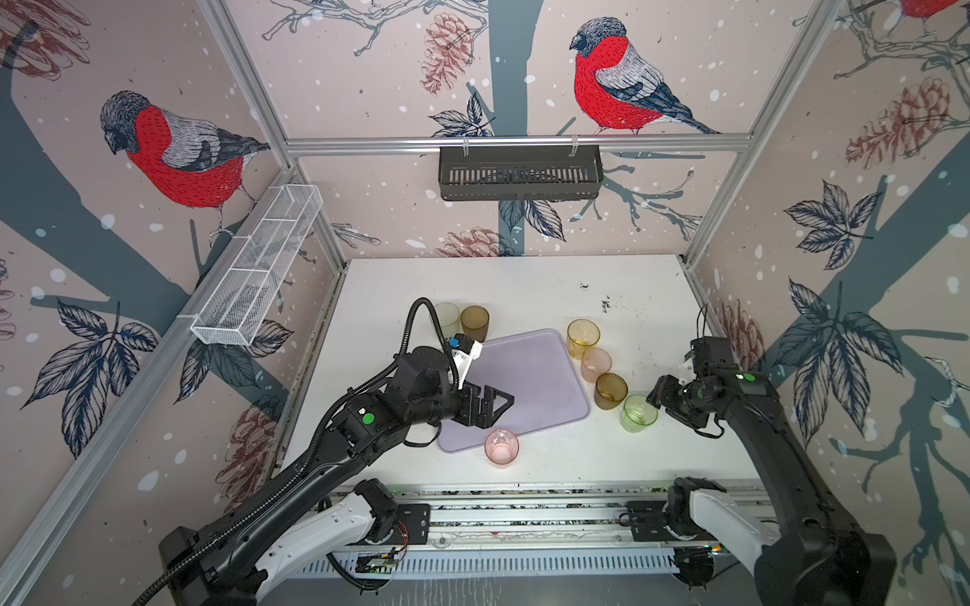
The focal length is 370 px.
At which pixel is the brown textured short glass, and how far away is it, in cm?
(611, 389), 89.4 cm
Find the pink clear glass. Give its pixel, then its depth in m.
(501, 448), 0.838 m
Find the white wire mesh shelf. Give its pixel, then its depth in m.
(229, 313), 0.707 m
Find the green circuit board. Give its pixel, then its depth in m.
(363, 563), 0.715 m
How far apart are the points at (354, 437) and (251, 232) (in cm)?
55.6
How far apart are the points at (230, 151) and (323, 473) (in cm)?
71.9
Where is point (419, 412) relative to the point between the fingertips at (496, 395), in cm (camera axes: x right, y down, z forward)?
-11.7, -1.3, -13.9
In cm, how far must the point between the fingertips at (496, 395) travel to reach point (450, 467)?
26.3
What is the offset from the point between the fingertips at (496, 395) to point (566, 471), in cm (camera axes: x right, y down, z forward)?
15.3, 19.9, 11.0
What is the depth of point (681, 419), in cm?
72.0
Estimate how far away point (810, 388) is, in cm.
78.4
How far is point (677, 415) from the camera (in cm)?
71.8
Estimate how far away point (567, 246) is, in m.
1.239
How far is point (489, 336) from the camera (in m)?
1.027
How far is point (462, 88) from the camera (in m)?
0.868
